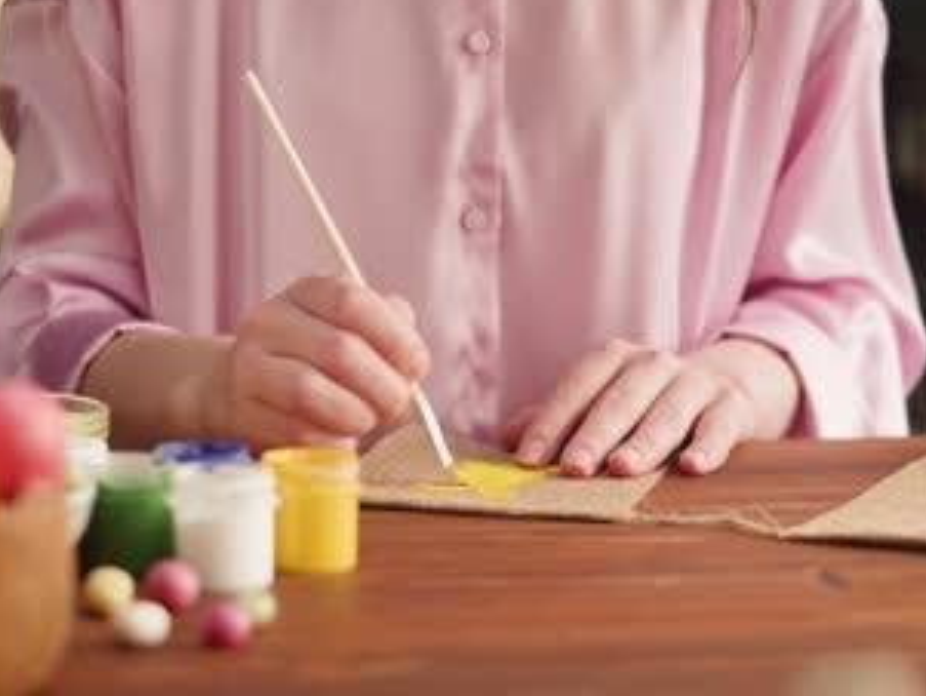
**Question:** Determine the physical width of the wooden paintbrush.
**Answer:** 6mm

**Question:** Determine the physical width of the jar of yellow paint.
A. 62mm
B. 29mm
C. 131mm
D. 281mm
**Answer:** B

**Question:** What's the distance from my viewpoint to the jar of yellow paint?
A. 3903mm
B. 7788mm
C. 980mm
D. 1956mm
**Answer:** C

